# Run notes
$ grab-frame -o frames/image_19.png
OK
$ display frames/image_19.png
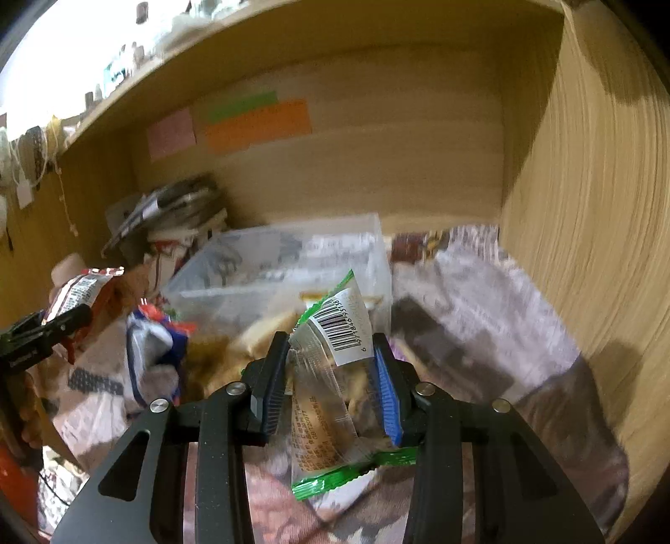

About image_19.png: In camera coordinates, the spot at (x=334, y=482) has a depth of 8.1 centimeters.
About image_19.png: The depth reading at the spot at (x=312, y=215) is 45.8 centimeters.
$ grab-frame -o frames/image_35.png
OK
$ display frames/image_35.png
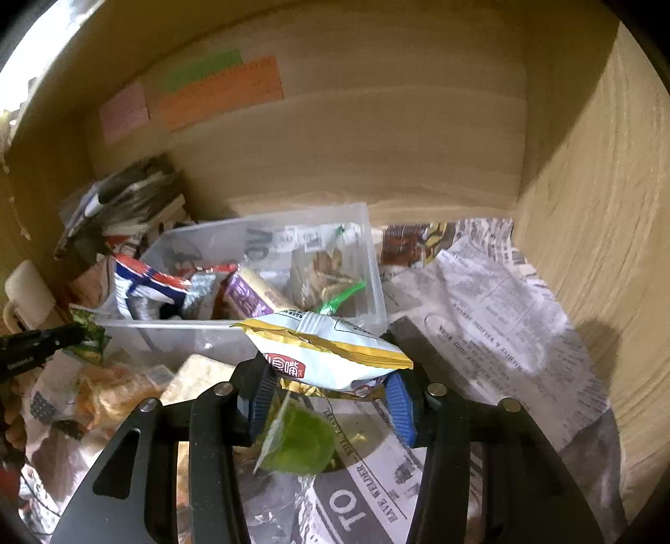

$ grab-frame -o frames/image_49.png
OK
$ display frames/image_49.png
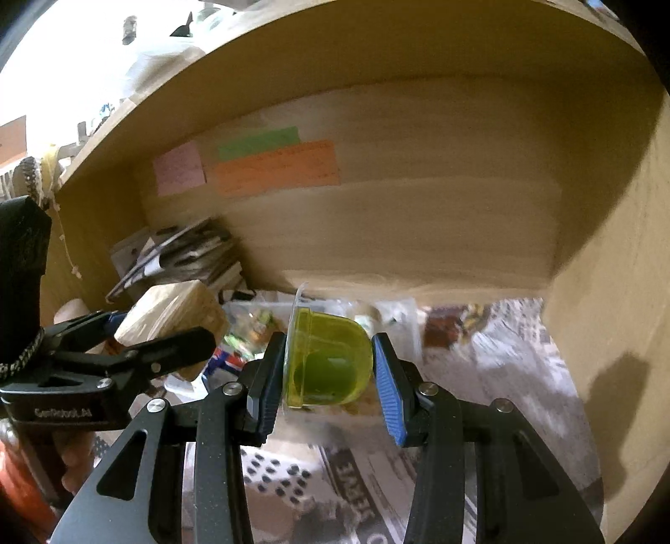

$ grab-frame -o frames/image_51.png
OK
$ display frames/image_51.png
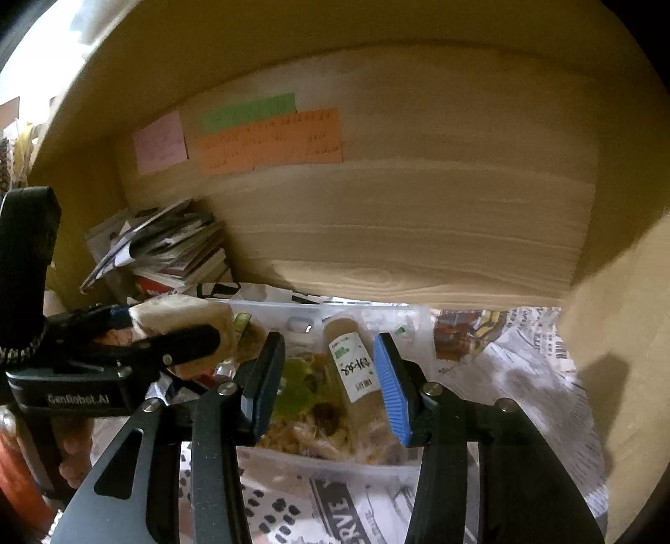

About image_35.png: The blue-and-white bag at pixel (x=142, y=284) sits 17.1 centimeters from the camera.
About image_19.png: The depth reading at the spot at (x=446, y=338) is 24.0 centimeters.
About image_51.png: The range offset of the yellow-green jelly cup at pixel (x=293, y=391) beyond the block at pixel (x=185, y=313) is 5.1 centimeters.
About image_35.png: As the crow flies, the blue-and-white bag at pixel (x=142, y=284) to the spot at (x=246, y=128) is 24.6 centimeters.
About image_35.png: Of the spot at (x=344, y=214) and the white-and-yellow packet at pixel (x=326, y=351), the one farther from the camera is the spot at (x=344, y=214).
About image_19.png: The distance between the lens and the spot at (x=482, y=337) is 22.8 centimeters.
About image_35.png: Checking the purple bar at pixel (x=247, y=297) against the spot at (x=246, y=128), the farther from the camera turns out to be the spot at (x=246, y=128).
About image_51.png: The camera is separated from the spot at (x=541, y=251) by 23.4 centimeters.
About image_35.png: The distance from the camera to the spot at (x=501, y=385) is 15.8 centimeters.
